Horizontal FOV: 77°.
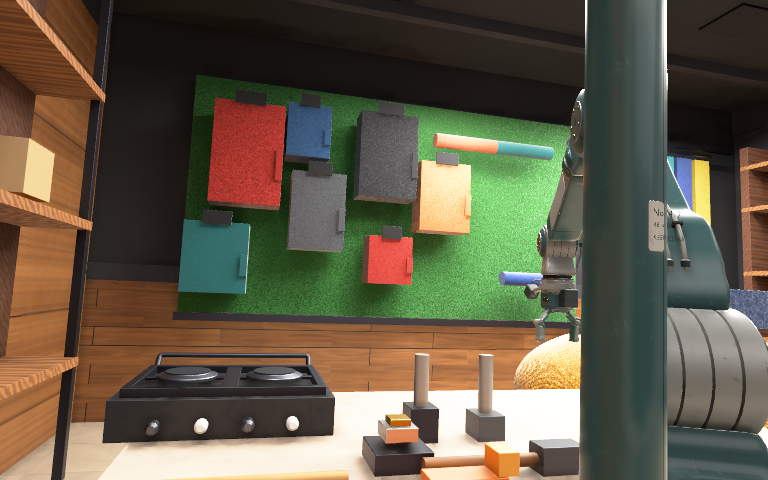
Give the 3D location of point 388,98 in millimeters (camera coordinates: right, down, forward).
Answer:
(41, -1286, 4376)

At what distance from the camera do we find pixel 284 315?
3713 mm

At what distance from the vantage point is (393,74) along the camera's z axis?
14.461 ft

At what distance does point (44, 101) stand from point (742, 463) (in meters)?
3.430

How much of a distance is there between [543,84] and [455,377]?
2.977m

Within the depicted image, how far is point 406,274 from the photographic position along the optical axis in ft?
12.692

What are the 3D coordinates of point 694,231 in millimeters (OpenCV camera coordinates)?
(303, -8, 469)

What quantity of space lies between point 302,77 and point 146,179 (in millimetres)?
1548

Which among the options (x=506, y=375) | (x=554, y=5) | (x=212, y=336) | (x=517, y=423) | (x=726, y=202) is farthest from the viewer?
(x=726, y=202)

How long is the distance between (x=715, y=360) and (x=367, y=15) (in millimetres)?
3848

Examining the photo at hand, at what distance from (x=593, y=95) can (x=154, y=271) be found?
12.905ft

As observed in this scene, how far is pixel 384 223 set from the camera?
4151 mm

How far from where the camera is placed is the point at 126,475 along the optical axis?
0.872 metres

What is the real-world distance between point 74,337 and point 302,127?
87.71 inches

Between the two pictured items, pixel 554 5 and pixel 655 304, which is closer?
pixel 655 304

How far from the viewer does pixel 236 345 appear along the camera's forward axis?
3.853m

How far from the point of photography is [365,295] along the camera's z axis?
4056 mm

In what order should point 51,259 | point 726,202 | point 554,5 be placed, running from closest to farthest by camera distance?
point 51,259 → point 554,5 → point 726,202

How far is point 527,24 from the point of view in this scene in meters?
3.779

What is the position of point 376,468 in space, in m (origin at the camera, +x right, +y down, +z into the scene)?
(-0.014, 0.434, 0.914)

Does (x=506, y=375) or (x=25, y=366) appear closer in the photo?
(x=25, y=366)

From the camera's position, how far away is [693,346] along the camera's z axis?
15.78 inches

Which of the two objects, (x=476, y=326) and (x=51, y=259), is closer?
(x=51, y=259)
